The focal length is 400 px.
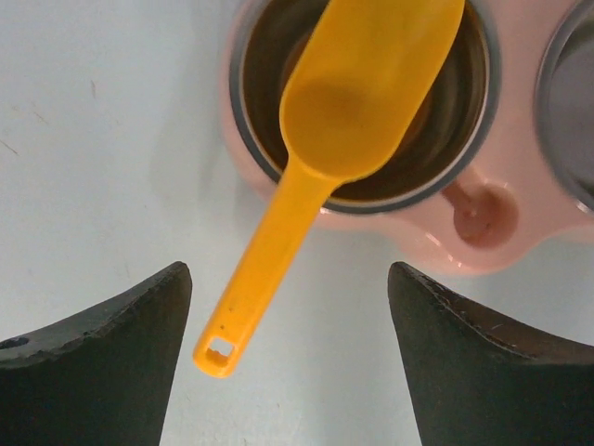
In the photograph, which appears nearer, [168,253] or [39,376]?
[39,376]

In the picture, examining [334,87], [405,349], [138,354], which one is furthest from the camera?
[334,87]

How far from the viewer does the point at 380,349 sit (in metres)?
0.27

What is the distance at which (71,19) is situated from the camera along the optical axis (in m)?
0.24

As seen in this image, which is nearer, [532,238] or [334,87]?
[334,87]

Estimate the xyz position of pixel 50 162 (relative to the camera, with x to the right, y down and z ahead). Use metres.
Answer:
(-0.158, -0.039, 0.250)

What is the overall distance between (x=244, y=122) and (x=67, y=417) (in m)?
0.15

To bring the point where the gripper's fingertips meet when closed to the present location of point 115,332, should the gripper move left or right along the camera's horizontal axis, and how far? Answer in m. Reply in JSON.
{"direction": "left", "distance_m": 0.036}

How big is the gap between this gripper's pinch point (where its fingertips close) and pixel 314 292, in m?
0.12

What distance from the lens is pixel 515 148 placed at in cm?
20.0

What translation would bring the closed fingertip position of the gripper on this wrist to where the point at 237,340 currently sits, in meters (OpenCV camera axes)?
(-0.023, 0.034, 0.027)

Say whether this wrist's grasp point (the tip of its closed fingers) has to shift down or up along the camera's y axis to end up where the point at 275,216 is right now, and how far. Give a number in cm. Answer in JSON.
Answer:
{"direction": "up", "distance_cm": 2.1}

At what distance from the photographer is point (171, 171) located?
25.2 cm

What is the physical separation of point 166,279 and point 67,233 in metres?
0.17

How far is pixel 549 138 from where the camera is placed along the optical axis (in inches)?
7.85

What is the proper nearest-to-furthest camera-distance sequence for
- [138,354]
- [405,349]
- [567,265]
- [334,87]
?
[138,354] < [405,349] < [334,87] < [567,265]

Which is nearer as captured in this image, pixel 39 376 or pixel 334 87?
pixel 39 376

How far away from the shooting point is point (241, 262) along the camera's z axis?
17.4 cm

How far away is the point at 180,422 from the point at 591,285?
0.29 meters

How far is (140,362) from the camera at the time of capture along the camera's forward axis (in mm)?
101

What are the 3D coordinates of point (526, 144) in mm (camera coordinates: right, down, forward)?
(114, -39, 200)

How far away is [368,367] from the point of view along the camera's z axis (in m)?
0.27

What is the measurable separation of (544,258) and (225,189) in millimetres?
212

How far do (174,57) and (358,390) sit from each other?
24.7cm

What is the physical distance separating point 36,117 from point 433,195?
243mm

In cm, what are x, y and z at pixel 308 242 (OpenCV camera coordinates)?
(0.7, 1.3, 25.8)

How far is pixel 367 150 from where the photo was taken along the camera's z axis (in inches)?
7.14
